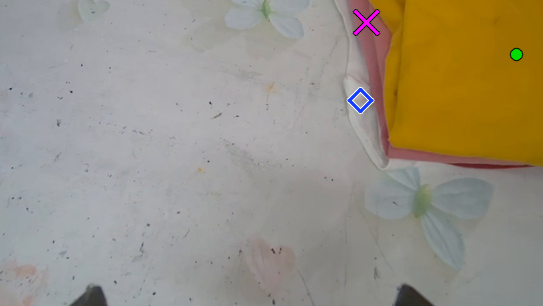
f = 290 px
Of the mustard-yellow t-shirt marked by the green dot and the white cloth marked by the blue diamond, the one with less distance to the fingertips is the white cloth.
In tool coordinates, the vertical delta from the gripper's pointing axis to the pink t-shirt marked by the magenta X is 0.05 meters up.
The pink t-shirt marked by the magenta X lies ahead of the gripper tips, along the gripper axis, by 0.25 meters.
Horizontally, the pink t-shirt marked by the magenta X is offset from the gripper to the right.
